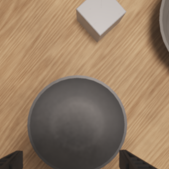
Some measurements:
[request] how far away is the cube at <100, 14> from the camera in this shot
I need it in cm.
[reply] Around 19.6 centimeters
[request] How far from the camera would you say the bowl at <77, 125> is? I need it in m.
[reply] Around 0.232 meters
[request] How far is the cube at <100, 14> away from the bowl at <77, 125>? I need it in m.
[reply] Around 0.131 meters
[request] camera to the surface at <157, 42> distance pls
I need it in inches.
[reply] Around 9.3 inches
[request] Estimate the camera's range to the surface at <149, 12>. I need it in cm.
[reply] Around 23.4 centimeters
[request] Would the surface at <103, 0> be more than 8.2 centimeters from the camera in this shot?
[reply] Yes
